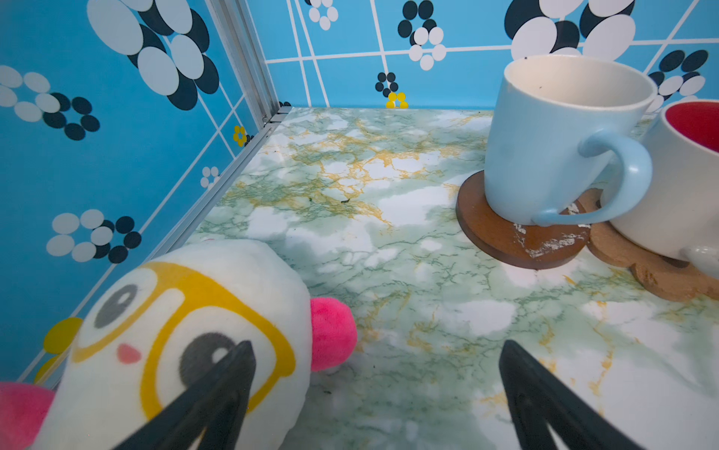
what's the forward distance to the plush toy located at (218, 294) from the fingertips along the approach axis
Approx. 2.7 cm.

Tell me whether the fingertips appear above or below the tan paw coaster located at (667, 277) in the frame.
The fingertips appear below the tan paw coaster located at (667, 277) in the frame.

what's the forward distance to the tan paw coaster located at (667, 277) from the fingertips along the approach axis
Approx. 8.6 cm.

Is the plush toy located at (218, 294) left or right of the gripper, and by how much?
Roughly 7.3 cm left for the plush toy located at (218, 294).

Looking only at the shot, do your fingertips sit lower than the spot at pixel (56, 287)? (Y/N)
Y.

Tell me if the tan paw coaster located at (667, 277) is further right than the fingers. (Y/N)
Y

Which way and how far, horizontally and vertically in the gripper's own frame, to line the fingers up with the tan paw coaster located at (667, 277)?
The sideways and vertical offset from the gripper's axis to the tan paw coaster located at (667, 277) is 22.5 cm right and 4.1 cm down.

